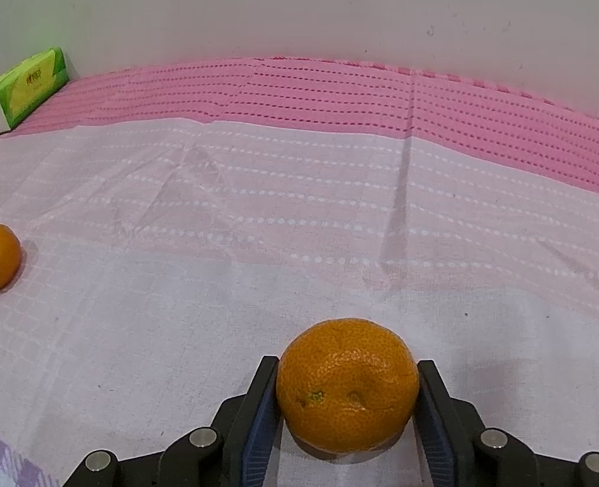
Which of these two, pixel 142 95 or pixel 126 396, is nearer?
pixel 126 396

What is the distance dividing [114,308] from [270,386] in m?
0.089

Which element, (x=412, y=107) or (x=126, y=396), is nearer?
(x=126, y=396)

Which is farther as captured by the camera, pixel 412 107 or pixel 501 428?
pixel 412 107

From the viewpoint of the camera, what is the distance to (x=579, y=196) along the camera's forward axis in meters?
0.195

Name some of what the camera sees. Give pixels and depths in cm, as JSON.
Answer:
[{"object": "mandarin", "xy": [347, 385], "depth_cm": 9.1}, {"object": "cloth-covered worktop", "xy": [289, 241], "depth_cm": 16.9}]

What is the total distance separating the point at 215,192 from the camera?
7.80 inches

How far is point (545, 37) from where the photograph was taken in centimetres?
25.7

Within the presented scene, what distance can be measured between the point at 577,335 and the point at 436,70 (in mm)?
295

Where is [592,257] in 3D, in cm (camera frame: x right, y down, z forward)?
(16.3, 0.4, 15.5)

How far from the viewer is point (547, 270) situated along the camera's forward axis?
0.150 metres

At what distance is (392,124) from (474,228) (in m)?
0.112

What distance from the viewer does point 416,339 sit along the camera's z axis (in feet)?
0.419

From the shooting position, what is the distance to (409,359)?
9.8 cm

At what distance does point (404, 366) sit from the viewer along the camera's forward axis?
3.70 inches

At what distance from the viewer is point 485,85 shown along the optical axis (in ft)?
0.995

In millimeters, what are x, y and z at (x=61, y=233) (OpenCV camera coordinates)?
(-143, -9, 184)

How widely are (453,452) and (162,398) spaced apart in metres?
0.100
